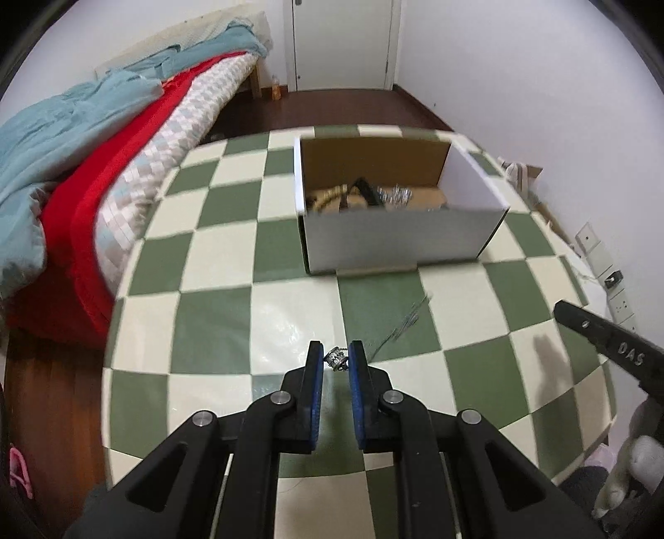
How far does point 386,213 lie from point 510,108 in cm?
116.7

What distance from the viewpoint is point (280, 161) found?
0.325 meters

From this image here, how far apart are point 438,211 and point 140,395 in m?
0.291

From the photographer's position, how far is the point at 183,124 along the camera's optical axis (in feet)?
1.463

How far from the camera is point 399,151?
252 mm

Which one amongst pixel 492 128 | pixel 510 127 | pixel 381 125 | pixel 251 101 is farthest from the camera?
pixel 251 101

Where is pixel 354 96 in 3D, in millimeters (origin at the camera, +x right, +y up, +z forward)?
(161, 1513, 1673)

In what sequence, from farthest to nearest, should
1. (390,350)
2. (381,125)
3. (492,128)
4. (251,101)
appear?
(251,101), (381,125), (492,128), (390,350)

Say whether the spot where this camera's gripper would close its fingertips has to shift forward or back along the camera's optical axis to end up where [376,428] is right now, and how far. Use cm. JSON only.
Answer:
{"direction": "back", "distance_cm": 6.8}

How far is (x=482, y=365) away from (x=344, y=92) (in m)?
2.286

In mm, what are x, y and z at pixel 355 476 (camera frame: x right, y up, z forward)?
(14, -135, 138)

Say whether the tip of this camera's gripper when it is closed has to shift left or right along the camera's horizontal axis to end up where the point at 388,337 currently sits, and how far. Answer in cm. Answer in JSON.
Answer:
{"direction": "right", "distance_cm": 4.3}

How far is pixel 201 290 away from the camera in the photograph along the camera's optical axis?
215mm

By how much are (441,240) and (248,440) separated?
0.682 feet

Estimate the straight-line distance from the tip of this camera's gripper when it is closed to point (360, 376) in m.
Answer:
0.046

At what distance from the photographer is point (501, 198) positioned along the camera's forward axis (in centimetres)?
18.5

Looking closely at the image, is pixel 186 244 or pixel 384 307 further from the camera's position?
pixel 186 244

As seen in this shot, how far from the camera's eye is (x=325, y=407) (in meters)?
0.166

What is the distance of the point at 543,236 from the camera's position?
0.264m

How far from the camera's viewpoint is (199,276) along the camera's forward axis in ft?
0.728

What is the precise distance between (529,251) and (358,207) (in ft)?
0.729

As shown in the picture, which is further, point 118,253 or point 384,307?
point 118,253

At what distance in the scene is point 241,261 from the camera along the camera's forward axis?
232mm

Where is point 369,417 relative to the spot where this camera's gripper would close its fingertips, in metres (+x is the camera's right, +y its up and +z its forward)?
(0.011, -0.005, -0.064)

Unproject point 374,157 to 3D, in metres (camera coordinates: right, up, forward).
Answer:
(0.045, 0.138, 0.257)

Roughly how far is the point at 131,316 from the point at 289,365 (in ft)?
0.572

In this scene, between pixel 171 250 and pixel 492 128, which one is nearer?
pixel 171 250
